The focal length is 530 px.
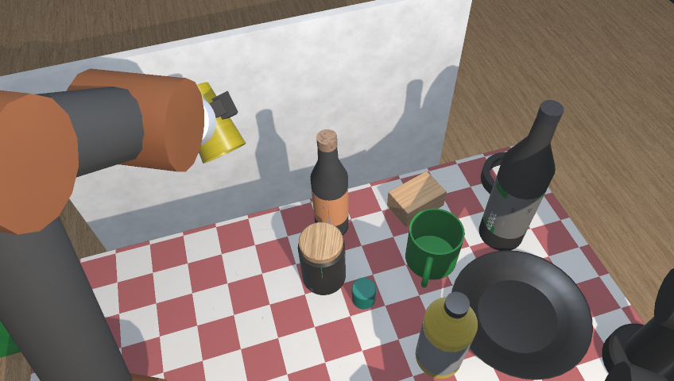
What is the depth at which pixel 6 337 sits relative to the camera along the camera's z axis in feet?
5.396

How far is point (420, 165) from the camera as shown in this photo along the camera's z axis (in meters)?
1.509

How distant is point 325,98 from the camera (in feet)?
3.929

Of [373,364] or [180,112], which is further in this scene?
[373,364]

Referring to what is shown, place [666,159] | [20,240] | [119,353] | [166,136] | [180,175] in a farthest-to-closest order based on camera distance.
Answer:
1. [666,159]
2. [180,175]
3. [119,353]
4. [166,136]
5. [20,240]

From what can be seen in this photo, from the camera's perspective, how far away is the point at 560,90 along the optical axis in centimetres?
243.0

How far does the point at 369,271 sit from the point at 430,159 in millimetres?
686

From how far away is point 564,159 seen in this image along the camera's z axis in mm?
2177

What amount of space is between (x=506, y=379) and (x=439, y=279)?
18.3cm

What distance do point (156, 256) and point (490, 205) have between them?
57.4 centimetres

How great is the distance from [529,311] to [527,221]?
0.465ft

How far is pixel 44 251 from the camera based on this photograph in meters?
0.405

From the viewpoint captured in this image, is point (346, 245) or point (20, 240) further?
point (346, 245)

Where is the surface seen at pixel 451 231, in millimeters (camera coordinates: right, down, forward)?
(191, 69, 882)

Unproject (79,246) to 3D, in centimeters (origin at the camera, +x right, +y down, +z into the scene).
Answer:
(-97.1, 21.1, 198.1)

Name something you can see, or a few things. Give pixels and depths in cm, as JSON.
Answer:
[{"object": "bottle", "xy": [521, 182], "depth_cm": 75.9}, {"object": "mug", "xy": [436, 239], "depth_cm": 91.7}]

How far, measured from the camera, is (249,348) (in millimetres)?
811

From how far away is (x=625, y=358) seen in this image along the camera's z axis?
752 millimetres
